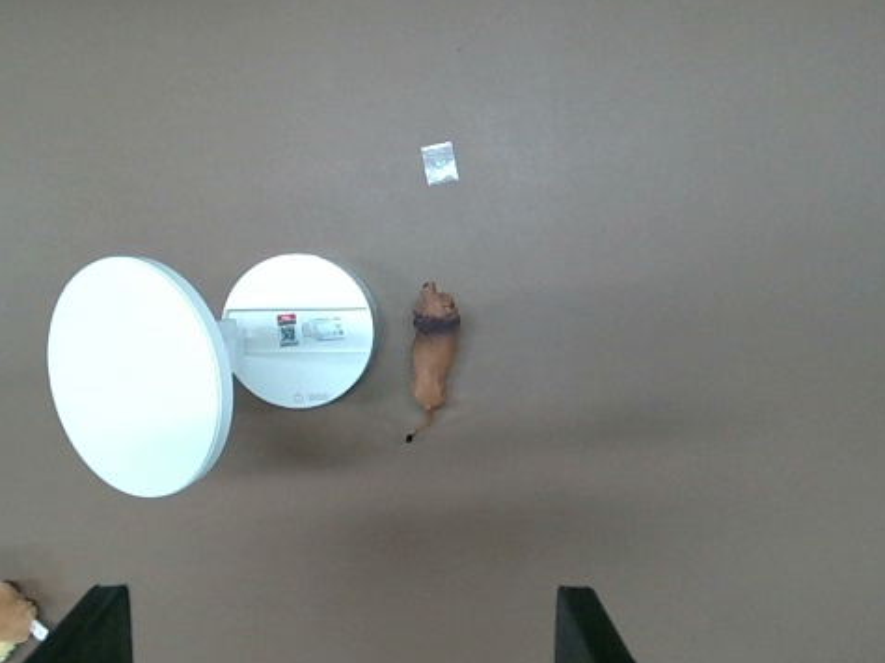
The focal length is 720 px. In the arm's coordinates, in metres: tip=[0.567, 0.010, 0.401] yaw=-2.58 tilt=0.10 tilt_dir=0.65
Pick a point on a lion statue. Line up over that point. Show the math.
Lion statue: at (433, 358)
Spot straight below the gripper: (429, 368)
Offset right in the picture ≈ 0.003 m
Offset up in the picture ≈ 0.008 m
Picture right, in the arm's axes = (cos(yaw), sin(yaw)) = (cos(-2.58), sin(-2.58)) = (-0.846, -0.533)
Picture up, in the arm's axes = (-sin(yaw), cos(yaw)) = (0.533, -0.846)
Move = offset right · picture right + offset up · picture up = 0.003 · (-0.846, -0.533) + 0.008 · (0.533, -0.846) = (0.002, -0.008) m
Target = tip + move = (0.567, 0.010) + (0.002, -0.008) = (0.569, 0.002) m
Length of the move = √(0.002² + (-0.008)²) = 0.008 m
Lined up before moving (within 0.02 m)? 0.008 < 0.02, so yes
